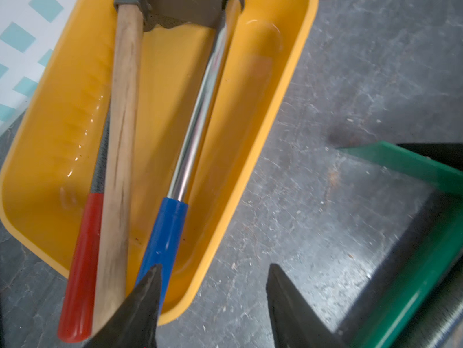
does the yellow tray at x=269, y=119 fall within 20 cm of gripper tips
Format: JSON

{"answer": true}

